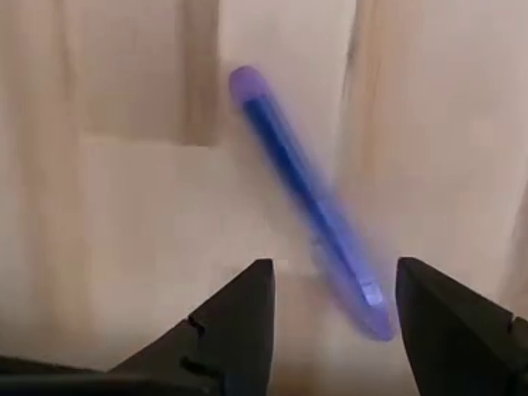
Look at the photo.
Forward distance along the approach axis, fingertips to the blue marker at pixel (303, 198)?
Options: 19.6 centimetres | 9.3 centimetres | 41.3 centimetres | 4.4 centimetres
4.4 centimetres
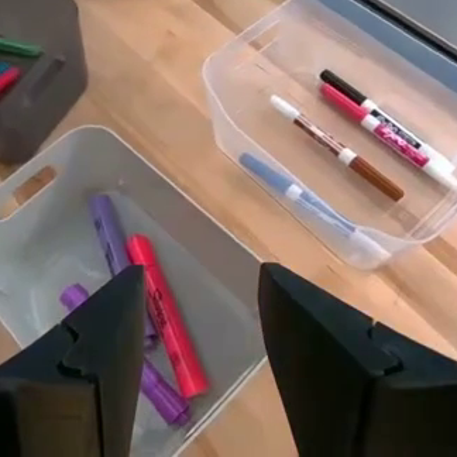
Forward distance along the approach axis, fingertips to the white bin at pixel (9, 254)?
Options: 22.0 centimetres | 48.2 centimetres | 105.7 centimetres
22.0 centimetres
